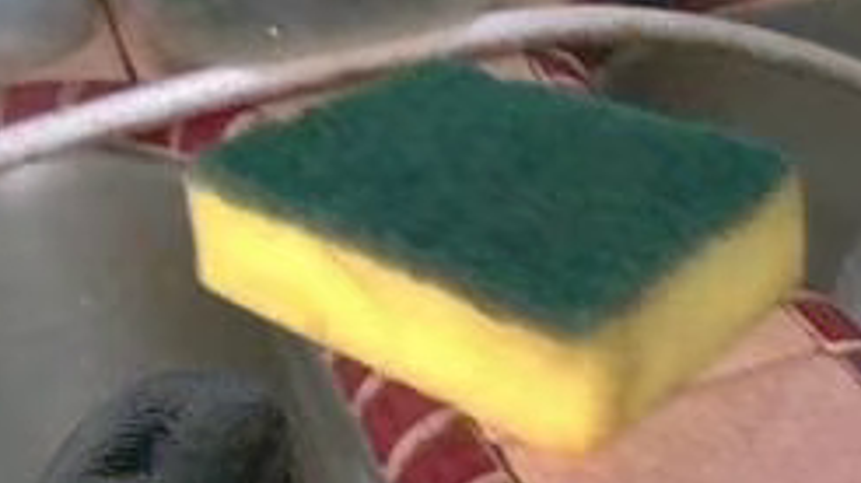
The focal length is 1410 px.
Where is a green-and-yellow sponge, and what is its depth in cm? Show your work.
Pixel: (502, 232)
Edge pixels: (192, 171), (757, 321)
Size in pixels = sqrt((757 - 192)^2 + (321 - 171)^2) = 585 px
True size: about 10.9 cm
Distance from the camera = focal length * true size / size in pixels = 1410 * 10.9 / 585 = 26.3 cm
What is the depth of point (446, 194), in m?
0.254
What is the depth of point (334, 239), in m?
0.247
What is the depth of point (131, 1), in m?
0.355
